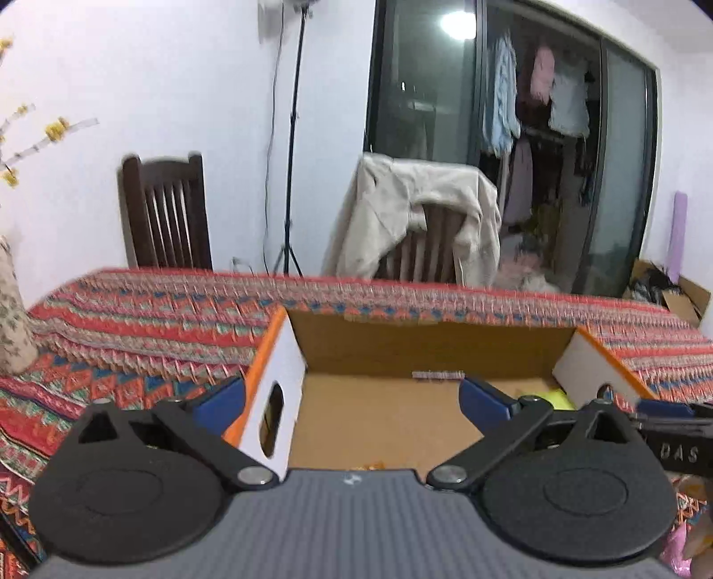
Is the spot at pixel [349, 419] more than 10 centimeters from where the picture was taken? Yes
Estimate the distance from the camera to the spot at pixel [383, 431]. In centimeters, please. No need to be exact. The depth is 26 centimeters.
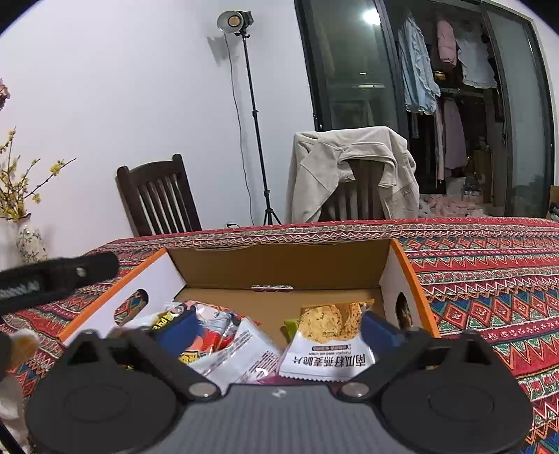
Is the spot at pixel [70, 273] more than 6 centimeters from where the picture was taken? Yes
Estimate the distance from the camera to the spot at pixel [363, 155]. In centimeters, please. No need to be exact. The depth is 97 centimeters.
